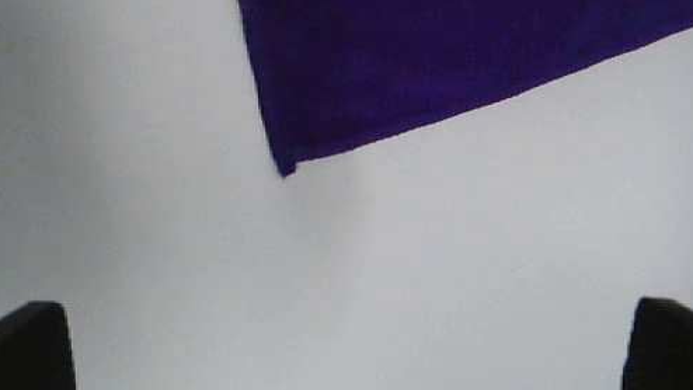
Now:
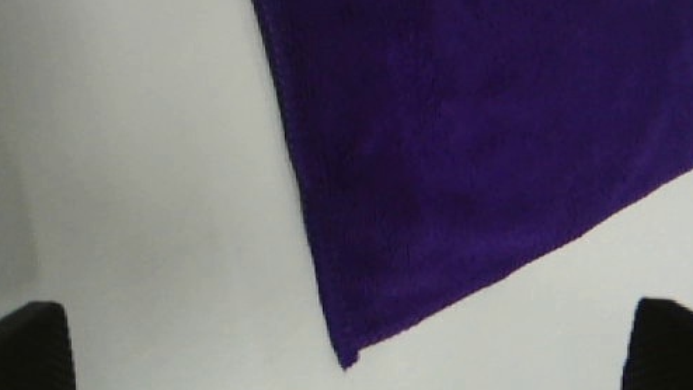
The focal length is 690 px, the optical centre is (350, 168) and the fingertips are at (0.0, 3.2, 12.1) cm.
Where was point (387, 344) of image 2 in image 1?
[326, 162]
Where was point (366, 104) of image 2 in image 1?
out of view
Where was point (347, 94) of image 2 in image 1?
out of view
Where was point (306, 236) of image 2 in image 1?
[248, 56]
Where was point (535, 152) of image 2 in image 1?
[470, 9]
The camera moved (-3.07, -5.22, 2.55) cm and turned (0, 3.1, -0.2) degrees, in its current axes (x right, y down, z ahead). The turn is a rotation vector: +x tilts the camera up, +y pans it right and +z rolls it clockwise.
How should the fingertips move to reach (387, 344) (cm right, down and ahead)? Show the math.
Match in image 1: (326, 162)
Lens distortion: small
With the camera's turn undone = (326, 162) rotated by (0, -3.1, 0.2) degrees = (289, 162)
Parallax in y = 162 − 344 = -182 px
Pixels from centre = 162 − 168 = -6 px
Depth = (focal length × move down − pixels from centre × move ahead) ÷ parallax = (690 × (-5.22) − (-6) × 2.55) ÷ (-182) = (-3601.8 − (-15.3)) ÷ (-182) = -3586.5 ÷ (-182) = 19.7 cm
Right of the camera = (x − centre x) × depth ÷ focal length = (387 − 350) × 19.7 ÷ 690 = 1.1 cm
Down from the camera = (y − centre y) × depth ÷ focal length = (344 − 168) × 19.7 ÷ 690 = 5.0 cm
Offset = (right, down, depth) − fingertips = (1.1, 5.0, 19.7) − (0.0, 3.2, 12.1) = (1.1, 1.8, 7.6) cm
Between the fingers? no
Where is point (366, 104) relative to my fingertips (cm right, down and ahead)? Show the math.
Match in image 1: out of view, so can't triangulate
Estimated depth ≈ 18.6 cm
Right of the camera = (x − centre x) × depth ÷ focal length = (366 − 350) × 18.6 ÷ 690 = 0.4 cm
Down from the camera = (y − centre y) × depth ÷ focal length = (104 − 168) × 18.6 ÷ 690 = -1.7 cm
Offset = (right, down, depth) − fingertips = (0.4, -1.7, 18.6) − (0.0, 3.2, 12.1) = (0.4, -4.9, 6.5) cm
Between the fingers? no
